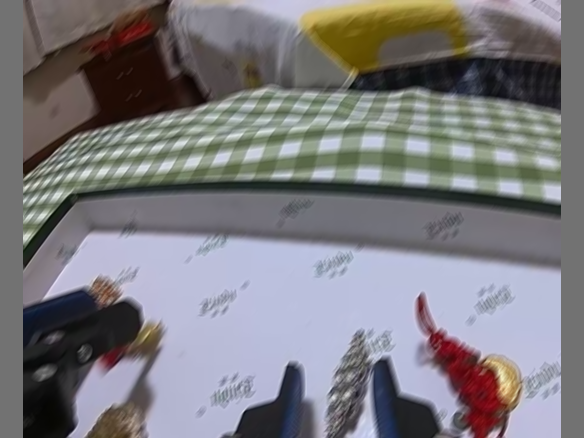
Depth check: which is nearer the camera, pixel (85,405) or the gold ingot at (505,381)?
the gold ingot at (505,381)
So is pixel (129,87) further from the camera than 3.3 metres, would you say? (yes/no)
no
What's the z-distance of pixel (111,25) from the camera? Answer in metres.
about 1.84 metres
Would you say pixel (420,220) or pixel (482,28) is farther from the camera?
pixel (482,28)
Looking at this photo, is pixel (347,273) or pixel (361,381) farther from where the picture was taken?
pixel (347,273)
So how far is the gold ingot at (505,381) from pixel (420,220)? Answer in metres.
about 0.08 metres
